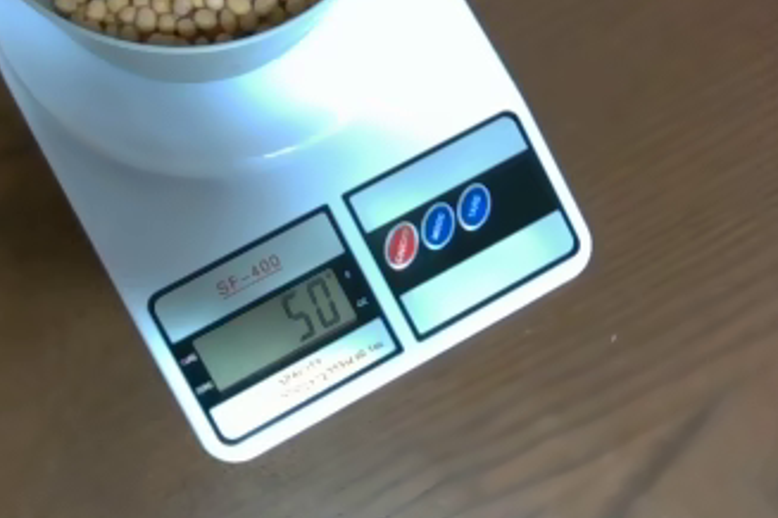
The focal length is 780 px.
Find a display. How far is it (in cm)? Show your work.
Location: (308, 312)
Edges: (206, 365), (344, 294)
Span in the image = √((344 - 206)² + (365 - 294)²) = 155 px
Real span ≈ 5.1 cm
Depth = focal length × real span / span in the image = 780 × 5.1 / 155 = 25.7 cm
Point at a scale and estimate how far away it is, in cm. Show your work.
Location: (324, 203)
Edges: (83, 227), (475, 17)
Span in the image = √((475 - 83)² + (227 - 17)²) = 445 px
Real span ≈ 15.2 cm
Depth = focal length × real span / span in the image = 780 × 15.2 / 445 = 26.6 cm
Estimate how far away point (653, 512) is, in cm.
27.6
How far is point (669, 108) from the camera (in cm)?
29.3
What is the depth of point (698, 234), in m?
0.29
